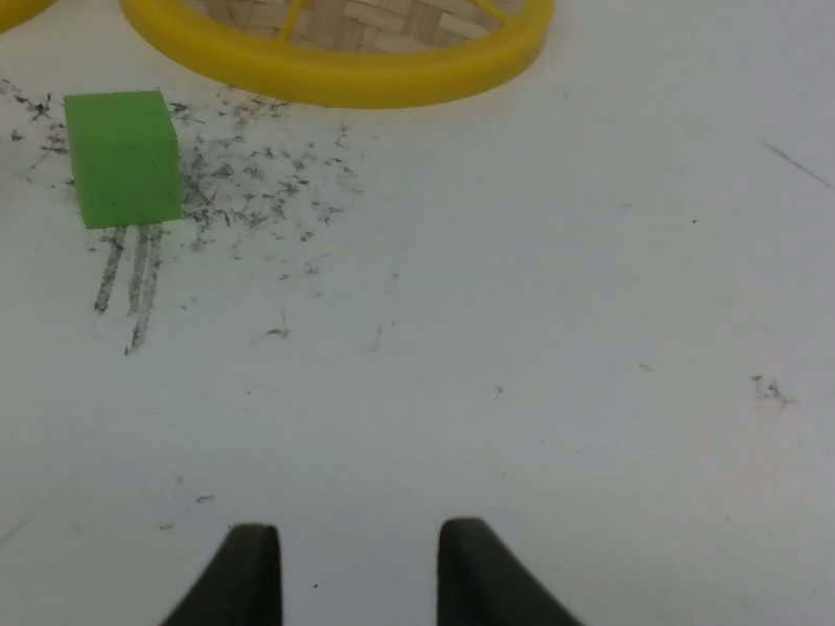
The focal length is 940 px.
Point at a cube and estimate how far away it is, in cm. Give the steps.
Location: (118, 122)
Edge pixels: (117, 92), (131, 224)
Size in the image = √((131 − 117)² + (224 − 92)²) = 133 px
Actual size ≈ 4.7 cm
Depth = focal length × actual size / size in the image = 940 × 4.7 / 133 = 33.2 cm
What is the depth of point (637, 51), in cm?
47.2
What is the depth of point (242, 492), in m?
0.26
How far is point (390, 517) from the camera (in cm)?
25.7
